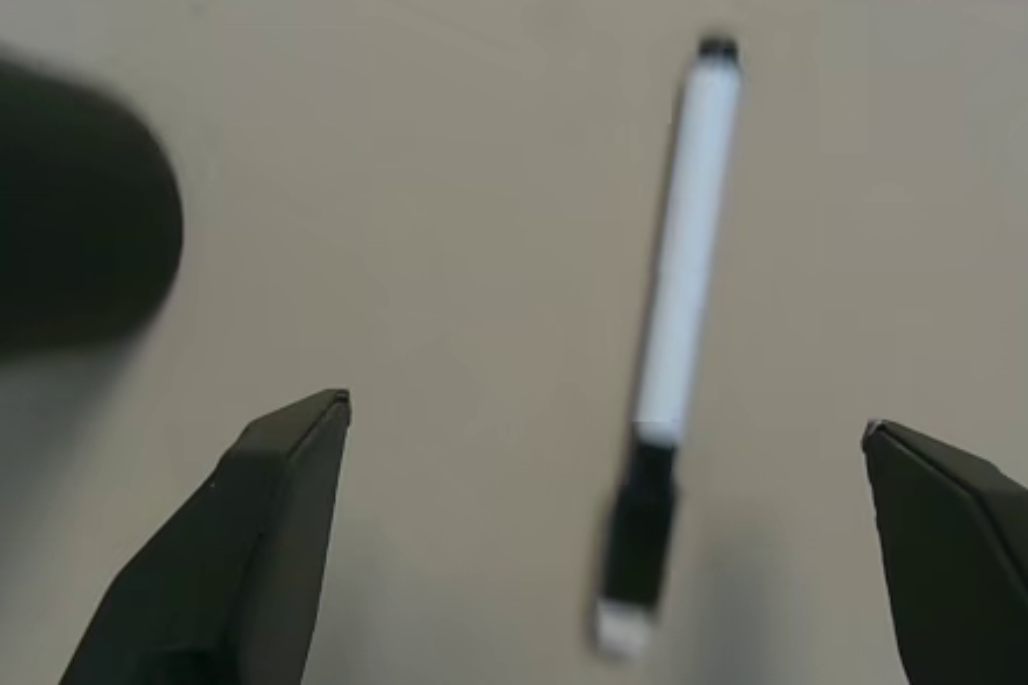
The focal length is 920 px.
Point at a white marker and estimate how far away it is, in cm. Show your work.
Location: (712, 94)
Endpoints: (619, 656), (723, 38)
Apparent size = √((723 - 619)² + (656 - 38)²) = 627 px
Actual size ≈ 12.5 cm
Depth = focal length · actual size / apparent size = 920 · 12.5 / 627 = 18.3 cm
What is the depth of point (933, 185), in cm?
16.5
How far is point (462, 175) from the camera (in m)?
0.190
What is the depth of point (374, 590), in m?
0.208
